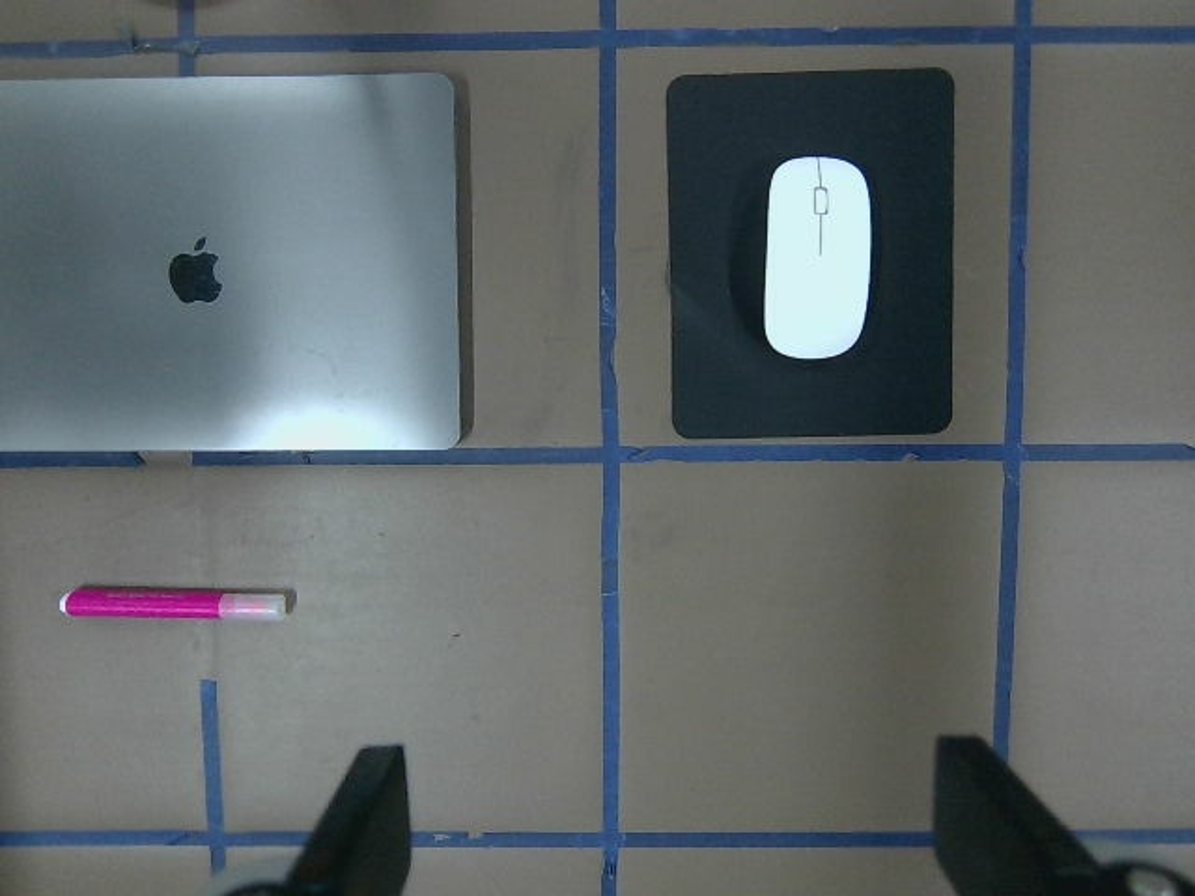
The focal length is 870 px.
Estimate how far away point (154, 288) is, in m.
0.505
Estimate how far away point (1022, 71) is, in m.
0.496
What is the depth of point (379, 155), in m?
0.499
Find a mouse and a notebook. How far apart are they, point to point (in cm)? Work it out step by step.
Mouse: at (818, 200), depth ≈ 48.4 cm
Notebook: at (230, 251), depth ≈ 50.3 cm
Offset in the image plane ≈ 33.7 cm
Depth offset = 50.3 - 48.4 = 1.9 cm
Distance = sqrt(offset in the image plane^2 + depth offset^2) = sqrt(33.7^2 + 1.9^2) = 33.8 cm
